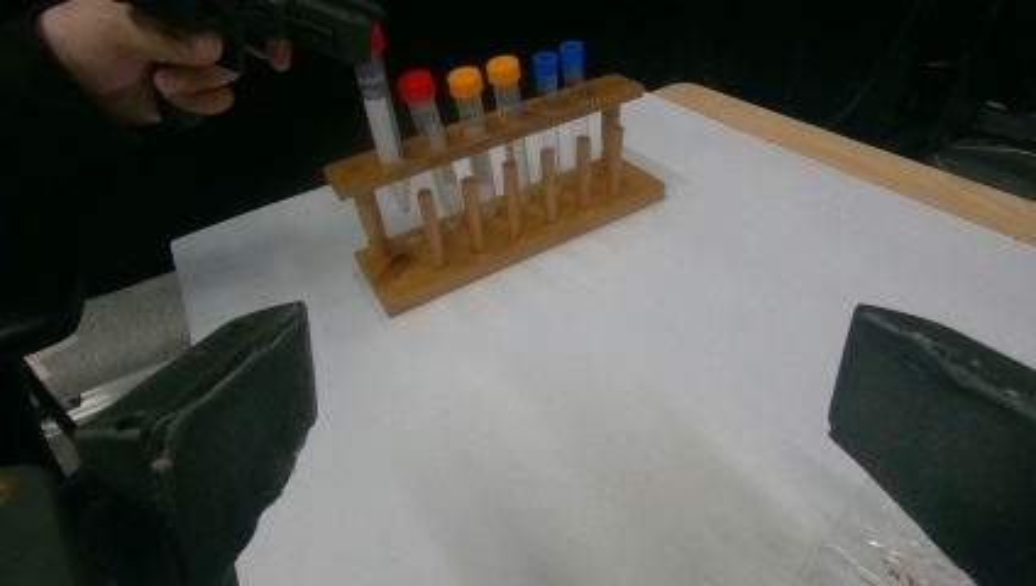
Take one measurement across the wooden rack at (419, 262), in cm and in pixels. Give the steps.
True span ~ 19.9 cm
Edges: (367, 238), (621, 143)
Apparent span = sqrt((621 - 367)**2 + (238 - 143)**2) = 271 px
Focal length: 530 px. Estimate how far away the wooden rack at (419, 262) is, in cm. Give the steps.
Depth = focal length * true span / apparent span = 530 * 19.9 / 271 = 38.9 cm
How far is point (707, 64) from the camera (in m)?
1.471
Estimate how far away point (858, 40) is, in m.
1.282
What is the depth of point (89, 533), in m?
0.052
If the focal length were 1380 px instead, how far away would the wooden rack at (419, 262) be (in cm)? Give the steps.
Depth = focal length * true span / apparent span = 1380 * 19.9 / 271 = 101.3 cm
